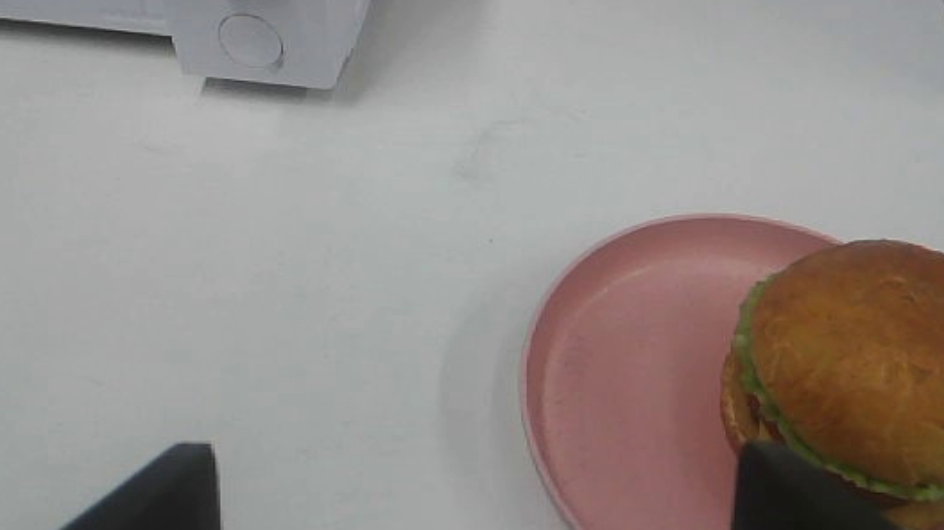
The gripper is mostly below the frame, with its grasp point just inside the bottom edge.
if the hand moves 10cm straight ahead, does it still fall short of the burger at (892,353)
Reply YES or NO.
YES
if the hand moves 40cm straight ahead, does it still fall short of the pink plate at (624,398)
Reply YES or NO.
NO
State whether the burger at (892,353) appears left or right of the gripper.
right
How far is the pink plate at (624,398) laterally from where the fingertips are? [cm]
7.0 right
